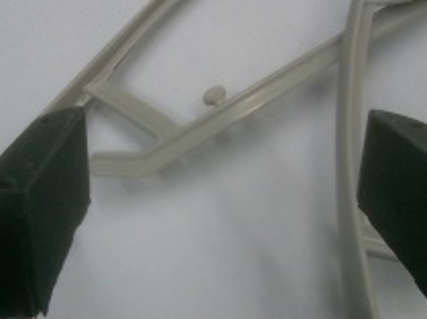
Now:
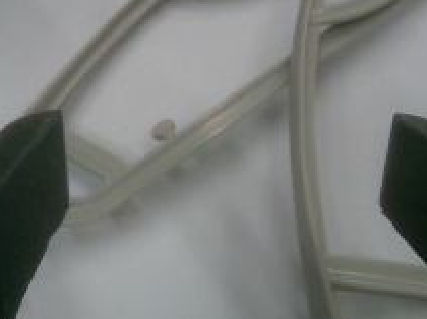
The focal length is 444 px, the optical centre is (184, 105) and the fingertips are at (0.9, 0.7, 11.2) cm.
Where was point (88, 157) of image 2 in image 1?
[141, 115]
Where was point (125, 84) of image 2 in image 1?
[177, 50]
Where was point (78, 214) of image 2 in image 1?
[128, 167]
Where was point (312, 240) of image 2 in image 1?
[350, 210]
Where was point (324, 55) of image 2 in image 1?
[376, 35]
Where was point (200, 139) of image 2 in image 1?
[244, 110]
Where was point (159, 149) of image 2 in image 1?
[208, 114]
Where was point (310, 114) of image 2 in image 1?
[358, 92]
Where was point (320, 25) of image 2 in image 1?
[375, 5]
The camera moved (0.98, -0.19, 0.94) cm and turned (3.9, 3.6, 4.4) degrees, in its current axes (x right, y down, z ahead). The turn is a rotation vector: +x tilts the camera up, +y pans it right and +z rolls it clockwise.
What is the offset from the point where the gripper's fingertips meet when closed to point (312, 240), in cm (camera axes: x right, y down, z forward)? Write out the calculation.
Match in image 1: (350, 210)
Lens distortion: small
With the camera's turn undone = (350, 210) rotated by (-3.9, -3.6, -4.4) degrees = (330, 228)
Shift in x = 330 - 312 = 18 px
Pixels from centre = 330 - 184 = 146 px
Depth = (focal length * move right - pixels from centre * move ahead) / shift = (444 * 0.98 - 146 * 0.94) / 18 = (435.12 - 137.24) / 18 = 297.88 / 18 = 16.5 cm
Right of the camera = (x - centre x) * depth / focal length = (312 - 184) * 16.5 / 444 = 4.8 cm
Down from the camera = (y - centre y) * depth / focal length = (240 - 105) * 16.5 / 444 = 5.0 cm
From the fingertips = (right, down, depth) - fingertips = (4.8, 5.0, 16.5) - (0.9, 0.7, 11.2) = (3.9, 4.3, 5.3) cm
Between the fingers? no
